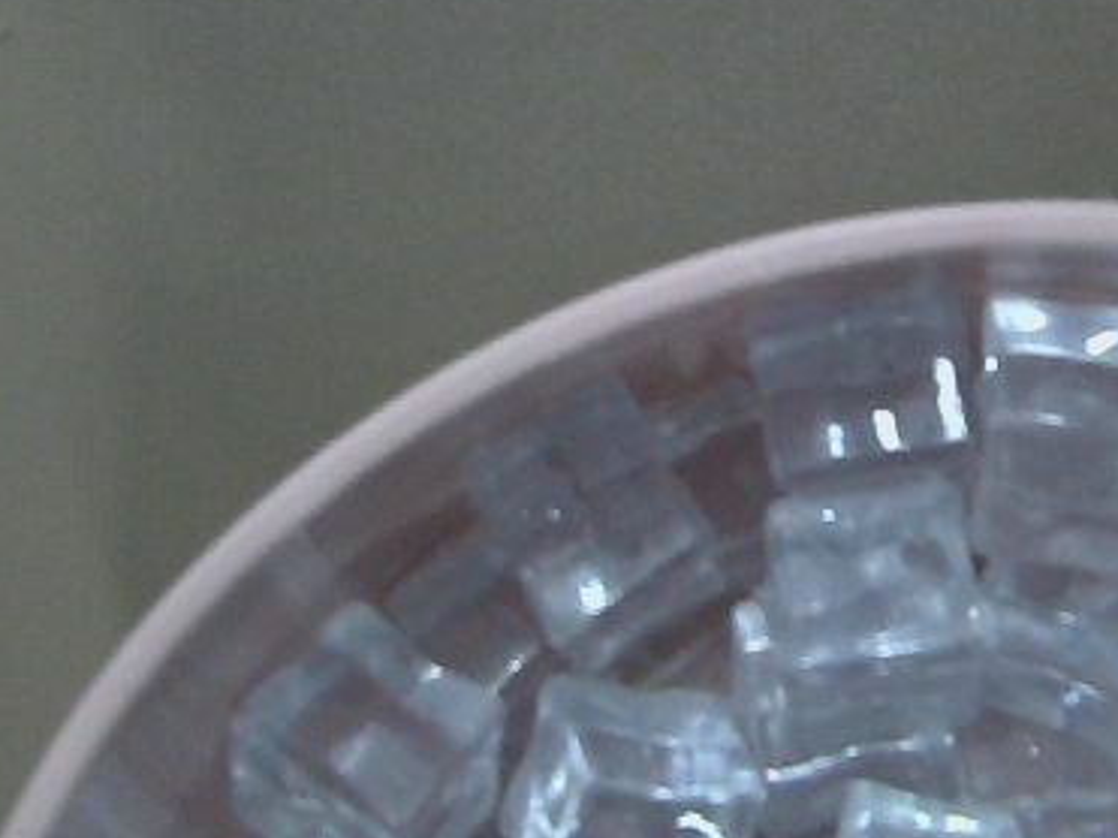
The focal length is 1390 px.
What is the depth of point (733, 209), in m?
0.21
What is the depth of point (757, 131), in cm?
21.2
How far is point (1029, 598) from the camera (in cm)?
15.1
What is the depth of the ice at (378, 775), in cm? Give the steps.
Actual size ≈ 2.9 cm
Edges: (258, 691), (465, 836)
Size in the image = √((465 − 258)² + (836 − 691)²) = 253 px
Distance from the camera = focal length × actual size / size in the image = 1390 × 2.9 / 253 = 15.9 cm
